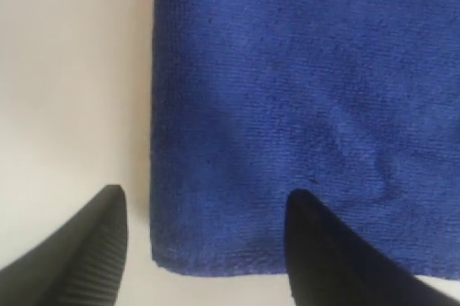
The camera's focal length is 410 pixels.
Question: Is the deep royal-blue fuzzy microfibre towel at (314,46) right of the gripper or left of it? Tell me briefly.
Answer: The deep royal-blue fuzzy microfibre towel at (314,46)? right.

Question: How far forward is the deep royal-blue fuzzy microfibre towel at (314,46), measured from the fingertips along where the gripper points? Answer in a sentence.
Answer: I'd say 25mm.

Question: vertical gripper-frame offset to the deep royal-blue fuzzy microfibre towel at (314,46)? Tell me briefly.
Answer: Looks like 45mm up.

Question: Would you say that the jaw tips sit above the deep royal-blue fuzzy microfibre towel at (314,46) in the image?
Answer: No.

